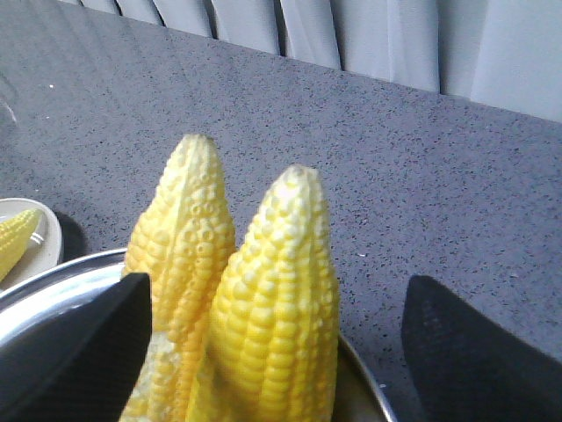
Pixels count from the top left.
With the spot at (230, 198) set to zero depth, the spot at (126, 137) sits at 101mm.
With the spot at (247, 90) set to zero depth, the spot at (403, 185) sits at -146mm.
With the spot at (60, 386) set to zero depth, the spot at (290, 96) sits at 419mm.
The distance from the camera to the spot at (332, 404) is 138mm.
